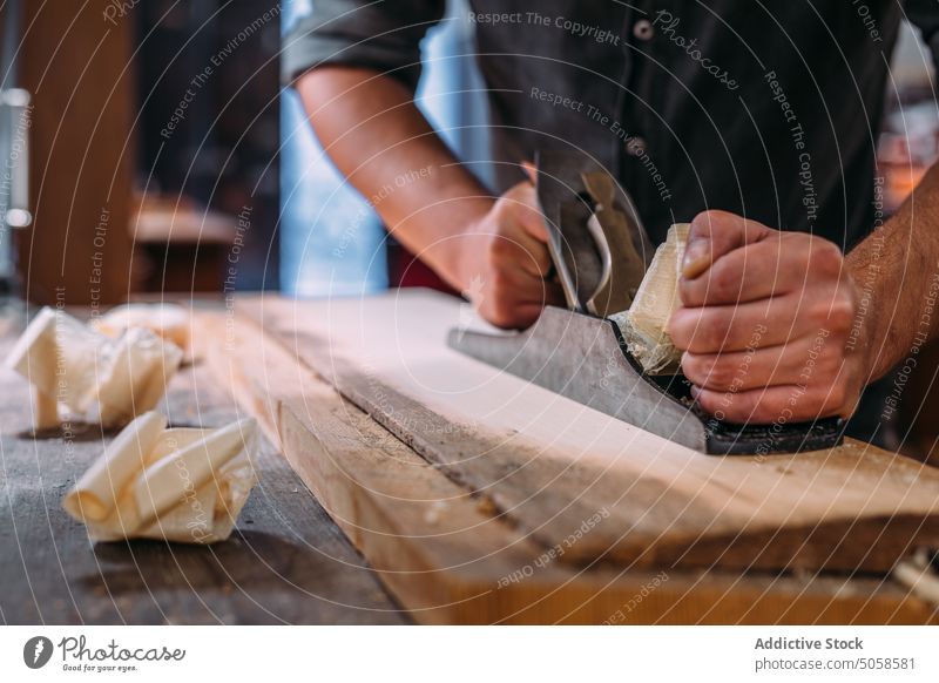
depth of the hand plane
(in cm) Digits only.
75.1

